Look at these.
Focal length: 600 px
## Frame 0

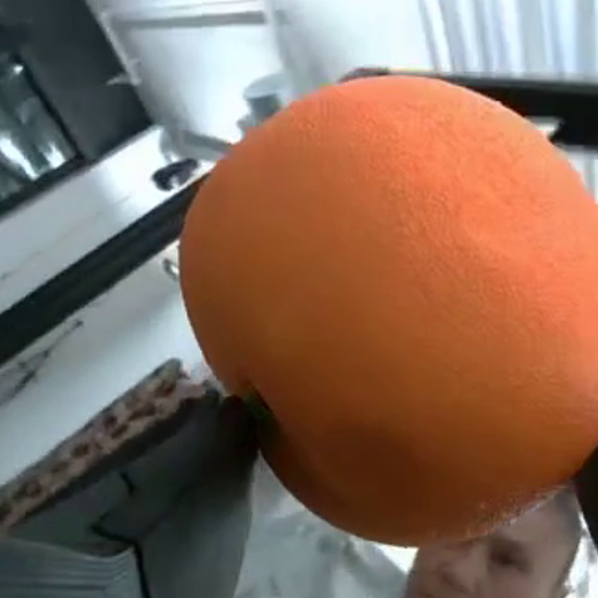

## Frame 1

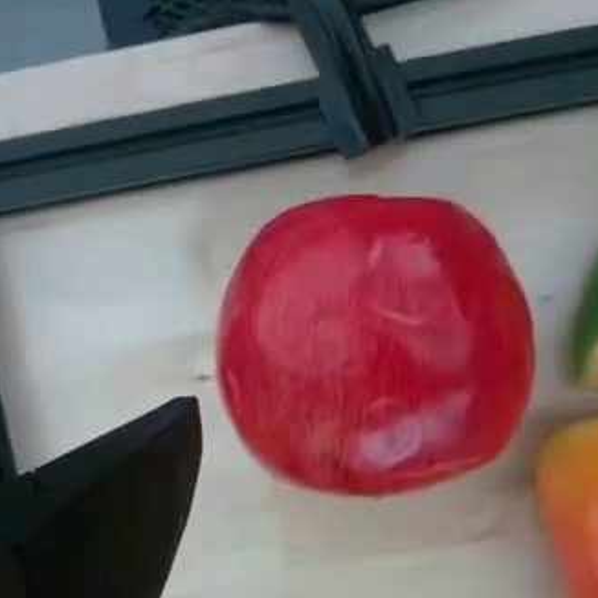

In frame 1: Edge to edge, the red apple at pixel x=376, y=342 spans 7.5 centimetres.
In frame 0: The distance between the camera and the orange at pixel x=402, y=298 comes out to 8.4 centimetres.
